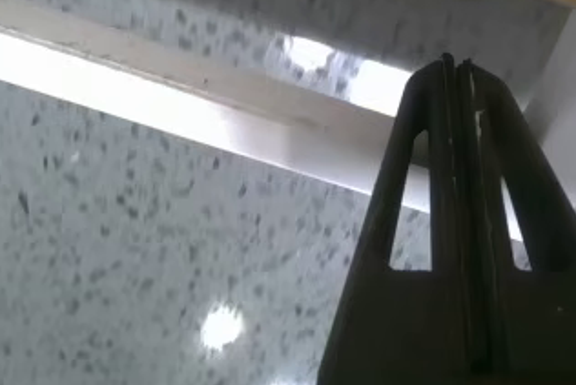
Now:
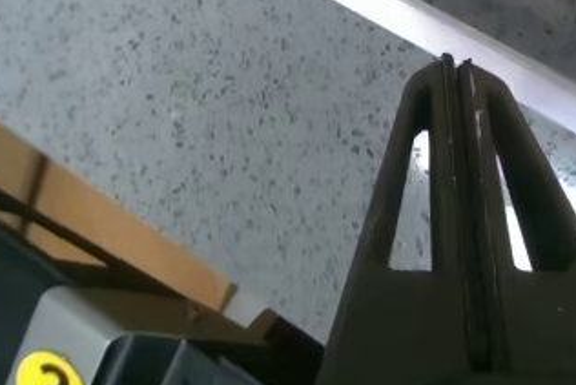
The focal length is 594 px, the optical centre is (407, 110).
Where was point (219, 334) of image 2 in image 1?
out of view
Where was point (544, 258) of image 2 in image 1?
on the gripper
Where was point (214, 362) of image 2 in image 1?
out of view
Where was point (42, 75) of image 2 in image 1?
out of view
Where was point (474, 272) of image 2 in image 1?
on the gripper
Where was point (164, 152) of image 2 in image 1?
out of view
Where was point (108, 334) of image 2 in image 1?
out of view
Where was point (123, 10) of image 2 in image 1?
out of view
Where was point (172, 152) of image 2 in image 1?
out of view
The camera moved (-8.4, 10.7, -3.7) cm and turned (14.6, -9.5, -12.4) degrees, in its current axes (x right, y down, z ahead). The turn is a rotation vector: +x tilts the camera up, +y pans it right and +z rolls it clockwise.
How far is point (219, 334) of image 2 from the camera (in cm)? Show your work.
In image 1: out of view, so can't triangulate
Depth ≈ 35.9 cm
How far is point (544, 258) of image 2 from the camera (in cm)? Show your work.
In image 1: it moves with the camera, so can't triangulate
Depth ≈ 8.4 cm
